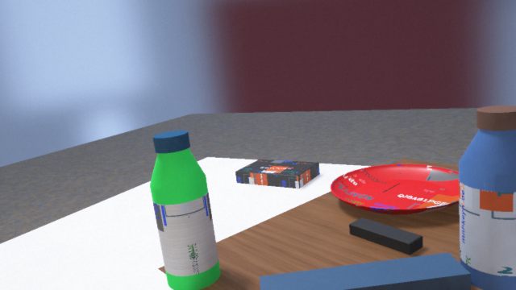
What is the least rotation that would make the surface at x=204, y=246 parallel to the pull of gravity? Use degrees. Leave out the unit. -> 0
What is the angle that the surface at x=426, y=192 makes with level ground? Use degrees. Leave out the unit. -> 0
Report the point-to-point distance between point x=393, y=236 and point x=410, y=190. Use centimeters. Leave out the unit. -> 15
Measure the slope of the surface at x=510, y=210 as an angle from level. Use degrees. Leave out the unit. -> 90
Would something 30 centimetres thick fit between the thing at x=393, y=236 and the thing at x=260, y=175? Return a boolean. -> false
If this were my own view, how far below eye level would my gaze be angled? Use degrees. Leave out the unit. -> 13
